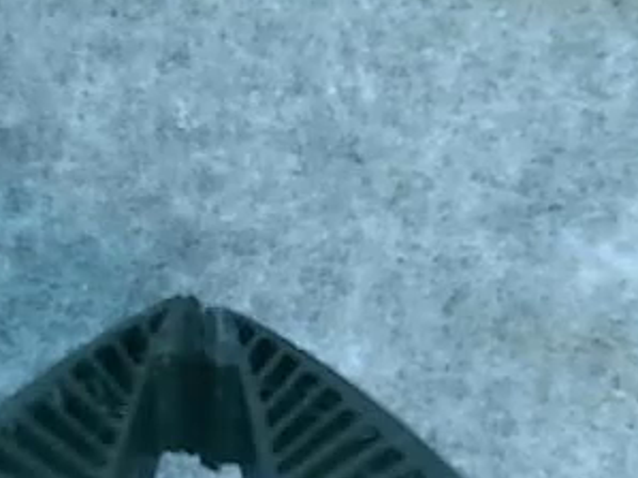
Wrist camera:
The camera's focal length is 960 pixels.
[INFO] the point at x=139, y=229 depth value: 5.6 in
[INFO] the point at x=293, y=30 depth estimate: 5.7 in
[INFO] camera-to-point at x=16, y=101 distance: 5.6 in
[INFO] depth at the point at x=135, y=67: 5.6 in
